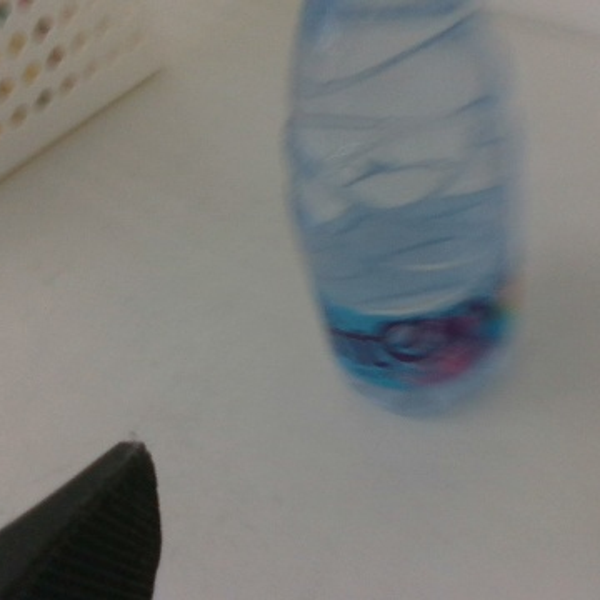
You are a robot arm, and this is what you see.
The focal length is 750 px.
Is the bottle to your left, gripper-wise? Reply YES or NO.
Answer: NO
